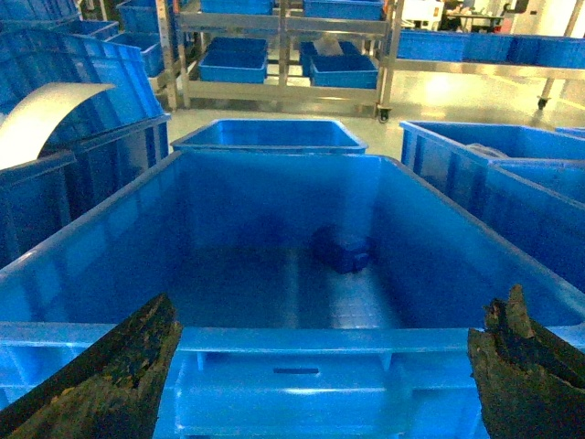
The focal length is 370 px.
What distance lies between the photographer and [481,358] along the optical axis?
0.282ft

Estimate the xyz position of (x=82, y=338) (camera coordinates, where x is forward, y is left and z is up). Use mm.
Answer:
(155, 92, -46)

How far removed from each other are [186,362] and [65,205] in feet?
1.443

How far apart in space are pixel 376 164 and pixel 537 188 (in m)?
0.211

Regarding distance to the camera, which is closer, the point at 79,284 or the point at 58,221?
the point at 79,284

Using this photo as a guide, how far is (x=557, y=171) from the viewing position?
527 millimetres

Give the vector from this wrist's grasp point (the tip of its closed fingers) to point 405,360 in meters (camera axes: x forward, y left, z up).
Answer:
(0.062, -0.037, -0.035)

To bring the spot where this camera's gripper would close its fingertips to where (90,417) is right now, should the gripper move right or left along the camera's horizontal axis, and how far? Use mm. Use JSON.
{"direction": "left", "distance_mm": 46}

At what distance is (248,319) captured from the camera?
0.440 meters

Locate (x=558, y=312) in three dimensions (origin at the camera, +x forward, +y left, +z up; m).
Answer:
(0.203, -0.143, -0.046)

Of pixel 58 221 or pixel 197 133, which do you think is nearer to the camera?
pixel 58 221

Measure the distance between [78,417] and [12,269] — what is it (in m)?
0.182

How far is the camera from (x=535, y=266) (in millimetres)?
231

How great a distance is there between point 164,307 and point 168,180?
0.398 meters

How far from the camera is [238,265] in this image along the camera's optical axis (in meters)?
0.545

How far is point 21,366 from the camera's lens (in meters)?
0.158

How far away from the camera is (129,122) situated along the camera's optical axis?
0.722 m

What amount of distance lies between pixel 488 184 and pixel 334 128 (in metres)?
0.475

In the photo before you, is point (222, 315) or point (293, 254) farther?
point (293, 254)

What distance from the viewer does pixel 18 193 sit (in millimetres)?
408

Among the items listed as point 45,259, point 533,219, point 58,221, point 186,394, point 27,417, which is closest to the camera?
point 27,417

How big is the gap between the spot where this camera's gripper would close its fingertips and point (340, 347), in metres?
0.055

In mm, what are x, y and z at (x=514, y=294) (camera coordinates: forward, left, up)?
(87, -50, -15)

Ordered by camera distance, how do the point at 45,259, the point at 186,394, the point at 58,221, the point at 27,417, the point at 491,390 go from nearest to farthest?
the point at 27,417, the point at 491,390, the point at 186,394, the point at 45,259, the point at 58,221

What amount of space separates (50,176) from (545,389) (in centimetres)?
53.9

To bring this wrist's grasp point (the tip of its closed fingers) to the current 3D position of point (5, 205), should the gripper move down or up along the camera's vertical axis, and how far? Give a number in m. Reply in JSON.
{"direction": "up", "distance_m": 0.048}

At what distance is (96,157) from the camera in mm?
584
